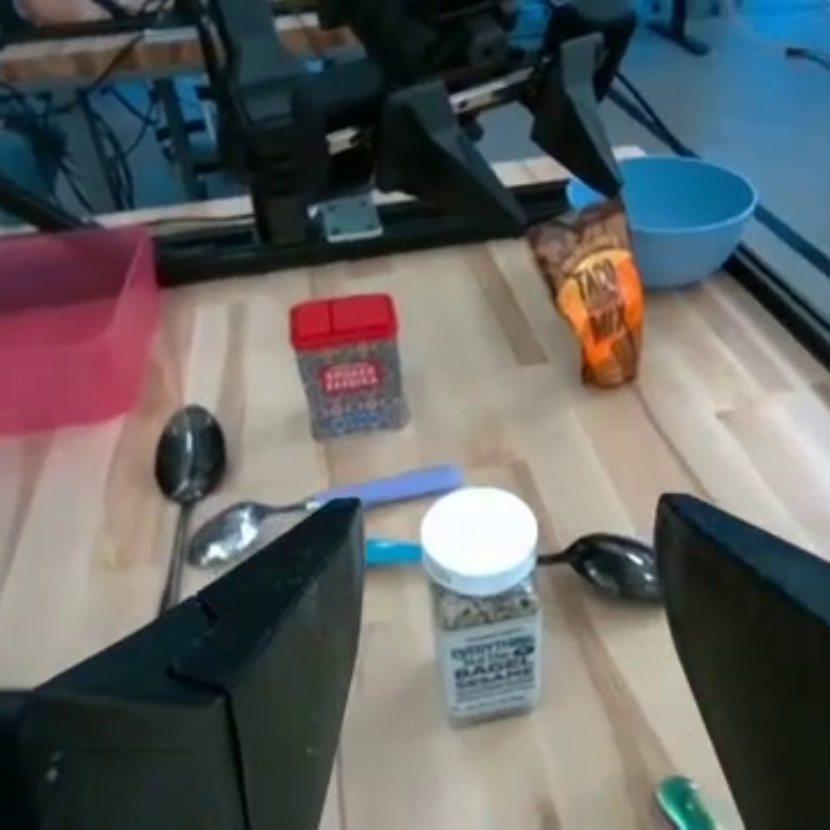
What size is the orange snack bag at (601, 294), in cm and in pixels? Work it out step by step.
Actual size ≈ 12.2 cm
Opposite edges: (570, 212), (633, 378)
Apparent size = √((633 - 570)² + (378 - 212)²) = 178 px
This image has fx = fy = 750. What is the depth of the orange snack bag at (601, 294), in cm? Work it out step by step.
Distance = focal length × actual size / apparent size = 750 × 12.2 / 178 = 51.4 cm
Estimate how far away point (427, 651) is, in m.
0.370
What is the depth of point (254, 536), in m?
0.425
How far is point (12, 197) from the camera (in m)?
0.600
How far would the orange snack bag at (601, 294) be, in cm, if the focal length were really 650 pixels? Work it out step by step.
Distance = focal length × actual size / apparent size = 650 × 12.2 / 178 = 44.6 cm
